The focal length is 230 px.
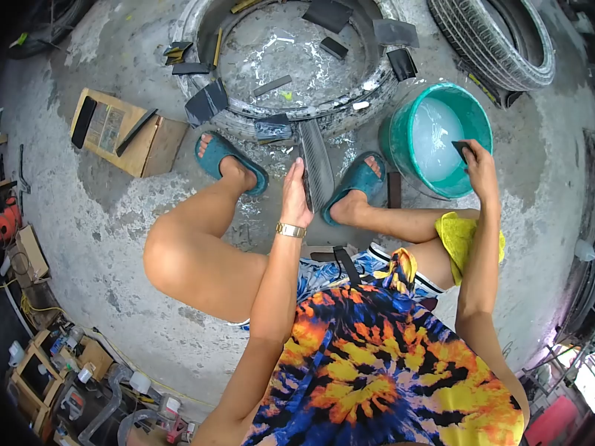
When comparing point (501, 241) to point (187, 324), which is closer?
point (501, 241)

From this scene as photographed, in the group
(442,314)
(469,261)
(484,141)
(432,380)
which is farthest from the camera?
(442,314)

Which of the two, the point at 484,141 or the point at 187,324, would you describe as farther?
the point at 187,324

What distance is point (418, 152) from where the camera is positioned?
54.1cm

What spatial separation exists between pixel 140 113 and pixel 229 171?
30.7 cm

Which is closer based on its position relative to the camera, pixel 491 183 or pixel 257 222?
pixel 491 183

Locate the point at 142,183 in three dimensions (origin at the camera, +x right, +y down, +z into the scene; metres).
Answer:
(-0.565, -0.138, 0.678)

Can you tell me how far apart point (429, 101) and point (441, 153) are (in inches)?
5.97

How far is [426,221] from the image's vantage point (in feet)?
1.534

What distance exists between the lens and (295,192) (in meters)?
0.402

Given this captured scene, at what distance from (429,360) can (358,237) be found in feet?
1.784

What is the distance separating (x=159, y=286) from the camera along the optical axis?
26.6 centimetres

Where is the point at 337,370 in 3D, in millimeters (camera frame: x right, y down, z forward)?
(48, 190, 245)

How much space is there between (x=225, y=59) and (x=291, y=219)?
1.879 ft

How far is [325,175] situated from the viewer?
422 mm

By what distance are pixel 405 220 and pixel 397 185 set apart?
22.4cm

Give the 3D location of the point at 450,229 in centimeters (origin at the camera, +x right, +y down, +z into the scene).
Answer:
(31.2, 1.5, 39.4)

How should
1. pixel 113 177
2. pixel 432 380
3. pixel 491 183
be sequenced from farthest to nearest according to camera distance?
pixel 113 177, pixel 491 183, pixel 432 380

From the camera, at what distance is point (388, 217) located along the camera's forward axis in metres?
0.542

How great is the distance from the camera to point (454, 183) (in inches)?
20.01

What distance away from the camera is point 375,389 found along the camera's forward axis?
19.0 cm

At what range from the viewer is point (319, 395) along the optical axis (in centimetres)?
20.6

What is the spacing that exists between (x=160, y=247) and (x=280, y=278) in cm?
20.5
